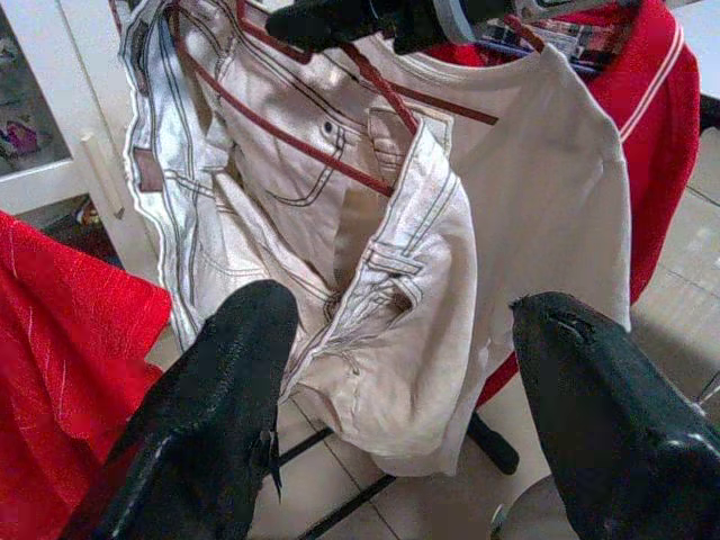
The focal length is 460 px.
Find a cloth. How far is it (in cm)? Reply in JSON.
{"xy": [406, 281], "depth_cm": 32.5}
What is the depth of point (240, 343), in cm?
7.5
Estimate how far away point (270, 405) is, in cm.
8.6
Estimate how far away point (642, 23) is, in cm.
37.4
